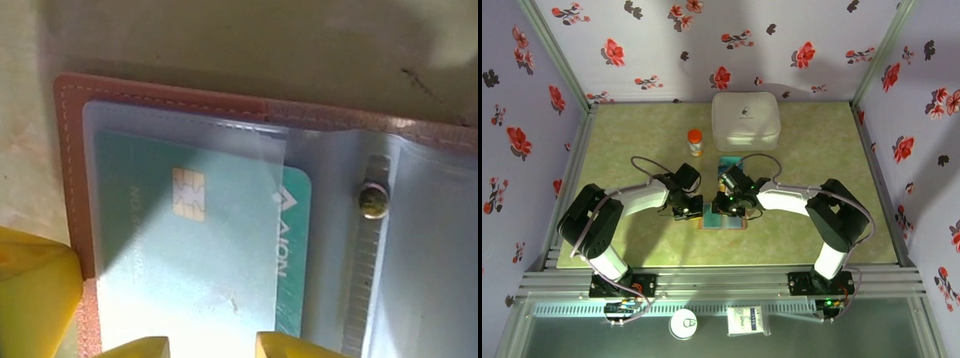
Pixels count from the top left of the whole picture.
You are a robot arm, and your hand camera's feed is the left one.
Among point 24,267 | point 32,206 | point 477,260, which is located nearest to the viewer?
point 477,260

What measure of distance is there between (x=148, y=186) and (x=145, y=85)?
0.077 feet

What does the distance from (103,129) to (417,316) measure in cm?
8.0

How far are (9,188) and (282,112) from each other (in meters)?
0.099

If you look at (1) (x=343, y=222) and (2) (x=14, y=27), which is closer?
(1) (x=343, y=222)

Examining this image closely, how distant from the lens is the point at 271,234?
100 millimetres

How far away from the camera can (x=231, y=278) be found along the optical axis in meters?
0.110

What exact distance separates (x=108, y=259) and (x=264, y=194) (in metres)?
0.054

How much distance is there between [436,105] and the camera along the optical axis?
8.5 cm

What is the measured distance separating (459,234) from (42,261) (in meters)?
0.092

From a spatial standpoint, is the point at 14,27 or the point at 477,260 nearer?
the point at 477,260

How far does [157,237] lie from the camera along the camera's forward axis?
0.117 m

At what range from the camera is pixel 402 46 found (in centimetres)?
8.5

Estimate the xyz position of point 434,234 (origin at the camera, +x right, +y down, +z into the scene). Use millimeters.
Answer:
(35, 10, 91)

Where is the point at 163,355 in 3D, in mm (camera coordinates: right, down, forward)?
(-13, 30, 83)

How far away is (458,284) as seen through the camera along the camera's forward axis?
3.60 inches

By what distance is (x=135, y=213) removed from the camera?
119 mm

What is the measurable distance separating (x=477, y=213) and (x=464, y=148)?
1.1cm

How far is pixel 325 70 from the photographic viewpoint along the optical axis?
92 mm

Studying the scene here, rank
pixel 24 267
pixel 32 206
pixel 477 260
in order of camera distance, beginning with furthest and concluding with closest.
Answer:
1. pixel 32 206
2. pixel 24 267
3. pixel 477 260

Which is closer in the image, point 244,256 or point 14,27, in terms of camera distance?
point 244,256

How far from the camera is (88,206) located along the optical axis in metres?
0.132

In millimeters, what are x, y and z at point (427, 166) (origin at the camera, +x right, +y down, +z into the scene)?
(33, -2, 89)
